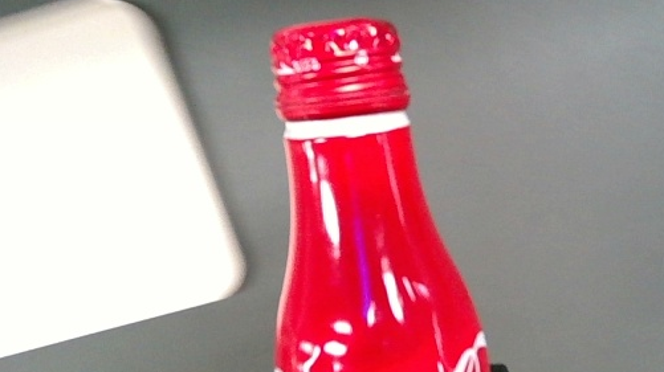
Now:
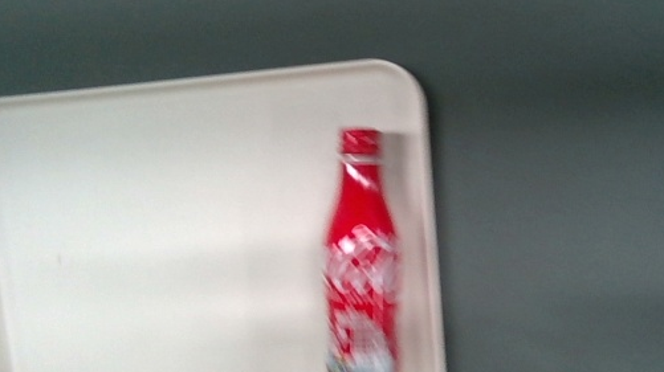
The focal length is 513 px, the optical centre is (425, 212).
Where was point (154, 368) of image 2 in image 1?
[20, 307]
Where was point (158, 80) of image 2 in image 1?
out of view
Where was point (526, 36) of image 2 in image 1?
out of view
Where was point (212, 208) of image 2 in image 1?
[28, 161]
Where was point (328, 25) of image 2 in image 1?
out of view
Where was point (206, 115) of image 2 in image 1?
out of view
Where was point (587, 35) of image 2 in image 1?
out of view
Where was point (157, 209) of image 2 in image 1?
out of view
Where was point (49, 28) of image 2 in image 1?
out of view
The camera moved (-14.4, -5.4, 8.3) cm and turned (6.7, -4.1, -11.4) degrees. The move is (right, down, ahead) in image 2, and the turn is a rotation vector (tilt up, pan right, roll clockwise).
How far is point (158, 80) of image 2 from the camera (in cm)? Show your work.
Match in image 1: out of view, so can't triangulate
Depth ≈ 39.2 cm
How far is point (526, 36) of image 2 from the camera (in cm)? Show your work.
Match in image 1: out of view, so can't triangulate
Depth ≈ 36.6 cm
